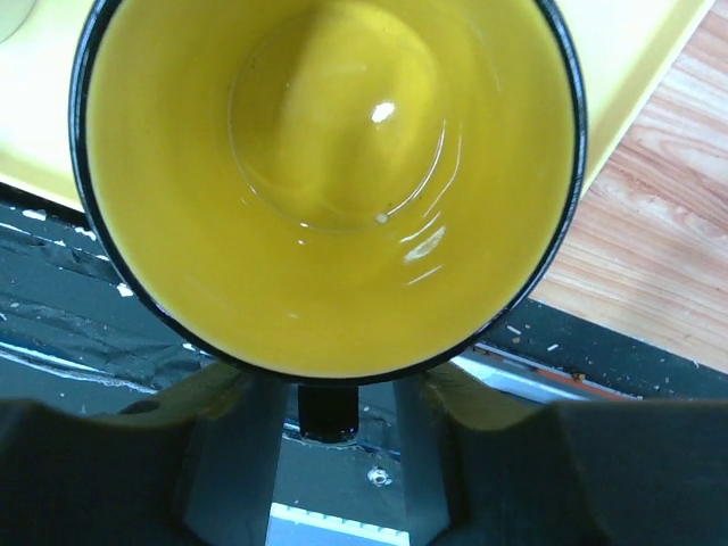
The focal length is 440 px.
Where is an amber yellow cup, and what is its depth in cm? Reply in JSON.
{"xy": [330, 184], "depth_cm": 14.7}
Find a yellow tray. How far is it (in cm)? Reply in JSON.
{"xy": [630, 40], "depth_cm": 14.5}
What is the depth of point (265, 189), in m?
0.142
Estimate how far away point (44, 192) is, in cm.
14.9
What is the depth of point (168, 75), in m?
0.092
